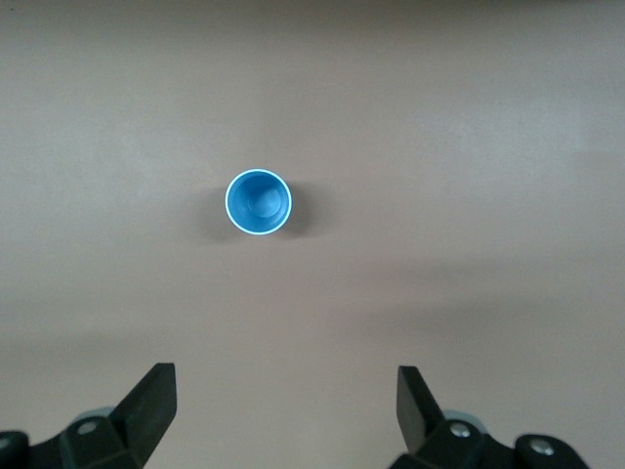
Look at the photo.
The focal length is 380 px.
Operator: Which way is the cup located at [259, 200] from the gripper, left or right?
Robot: left
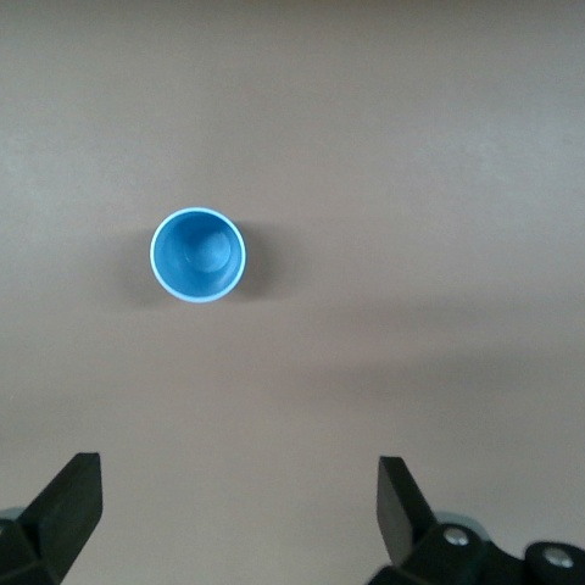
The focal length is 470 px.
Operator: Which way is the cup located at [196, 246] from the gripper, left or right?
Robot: left
